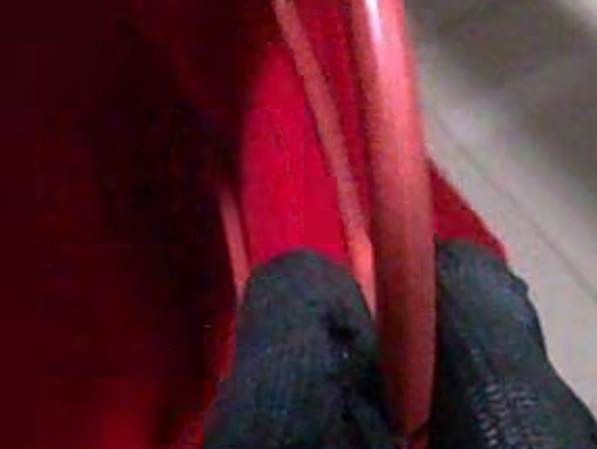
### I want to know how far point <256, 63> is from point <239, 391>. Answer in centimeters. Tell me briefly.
Just about 9.4 centimeters.

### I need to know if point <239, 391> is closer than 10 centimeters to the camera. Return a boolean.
True

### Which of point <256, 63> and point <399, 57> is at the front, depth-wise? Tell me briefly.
Point <399, 57> is nearer.

